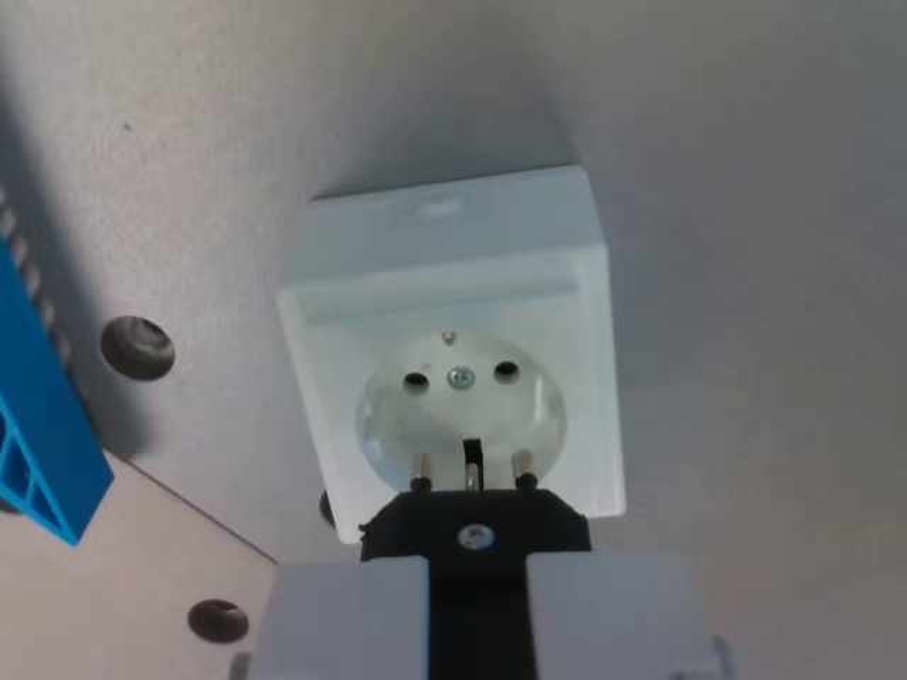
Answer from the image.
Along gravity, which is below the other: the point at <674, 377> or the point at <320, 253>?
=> The point at <674, 377>.
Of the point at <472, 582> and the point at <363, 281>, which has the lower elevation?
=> The point at <363, 281>.
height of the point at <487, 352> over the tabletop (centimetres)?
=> ~3.6 centimetres.
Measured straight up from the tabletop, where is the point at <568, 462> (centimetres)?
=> ~5.2 centimetres.
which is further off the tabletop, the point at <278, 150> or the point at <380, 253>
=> The point at <380, 253>.
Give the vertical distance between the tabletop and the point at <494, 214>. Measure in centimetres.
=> ~2.6 centimetres.
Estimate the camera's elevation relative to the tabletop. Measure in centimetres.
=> ~19.0 centimetres.
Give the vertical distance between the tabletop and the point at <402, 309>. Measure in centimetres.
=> ~5.1 centimetres.
